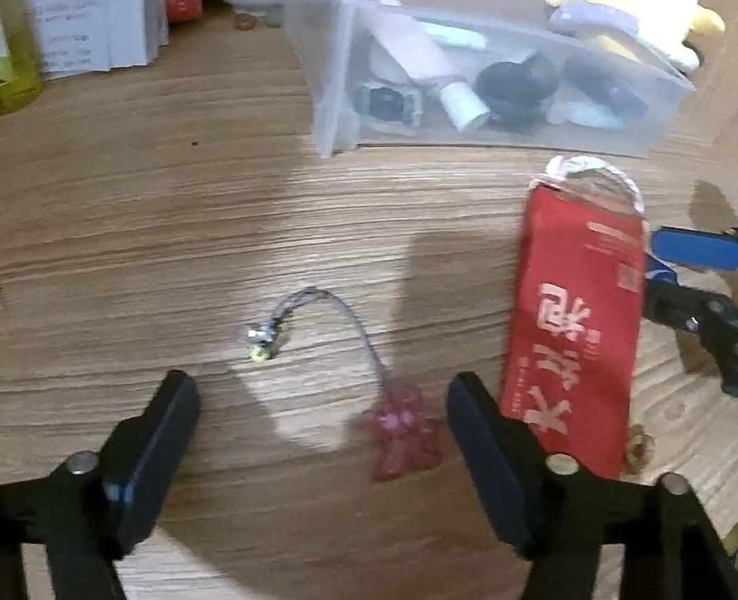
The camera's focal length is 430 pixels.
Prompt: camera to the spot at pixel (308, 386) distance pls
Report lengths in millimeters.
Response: 131 millimeters.

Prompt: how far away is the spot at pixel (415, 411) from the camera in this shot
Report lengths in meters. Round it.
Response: 0.13 meters.

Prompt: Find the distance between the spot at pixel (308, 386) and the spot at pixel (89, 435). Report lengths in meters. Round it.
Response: 0.07 meters.

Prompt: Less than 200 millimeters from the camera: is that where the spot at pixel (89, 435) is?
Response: Yes.

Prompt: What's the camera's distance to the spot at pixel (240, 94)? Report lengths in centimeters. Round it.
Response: 21 centimeters.

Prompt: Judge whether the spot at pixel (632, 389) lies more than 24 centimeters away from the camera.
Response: No.

